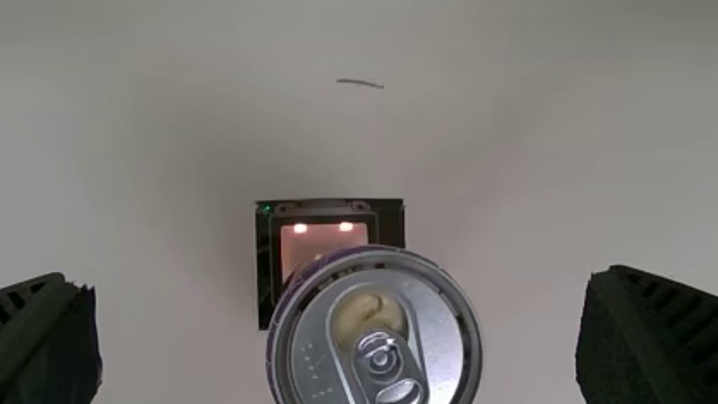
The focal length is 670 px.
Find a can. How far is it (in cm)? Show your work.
Position in the image: (374, 348)
Endpoints: (268, 355), (482, 355)
Size in pixels = 482 - 268 = 214 px
Real size: about 5.5 cm
Distance from the camera = focal length * real size / size in pixels = 670 * 5.5 / 214 = 17.2 cm
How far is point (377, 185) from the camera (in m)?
0.32
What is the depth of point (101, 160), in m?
0.30
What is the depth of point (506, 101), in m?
0.33
